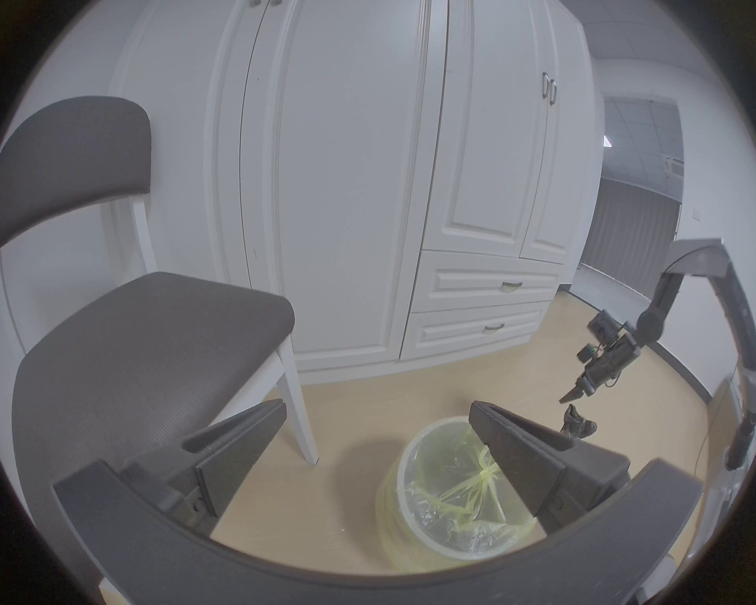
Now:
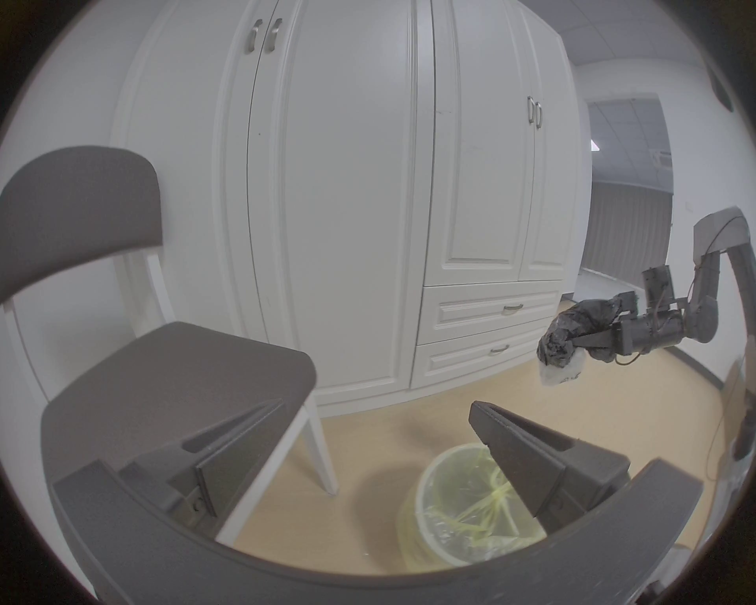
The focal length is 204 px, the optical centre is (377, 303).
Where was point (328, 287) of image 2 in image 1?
[319, 241]
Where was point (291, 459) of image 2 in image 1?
hidden
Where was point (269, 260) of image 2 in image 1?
[258, 209]
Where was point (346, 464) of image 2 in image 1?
[329, 433]
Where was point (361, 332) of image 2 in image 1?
[352, 293]
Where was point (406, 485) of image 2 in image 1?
[390, 458]
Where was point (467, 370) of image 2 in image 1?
[459, 345]
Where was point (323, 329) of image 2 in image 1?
[312, 287]
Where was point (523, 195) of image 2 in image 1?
[532, 169]
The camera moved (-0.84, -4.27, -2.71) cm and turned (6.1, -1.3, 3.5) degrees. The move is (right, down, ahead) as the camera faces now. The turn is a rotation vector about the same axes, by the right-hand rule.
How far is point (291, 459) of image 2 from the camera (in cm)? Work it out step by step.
Same point in image 1: hidden, so can't triangulate
Depth by eye ≈ 47.4 cm
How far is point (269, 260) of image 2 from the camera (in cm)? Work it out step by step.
Same point in image 1: (258, 209)
Lens distortion: too large to triangulate
Depth by eye ≈ 39.1 cm
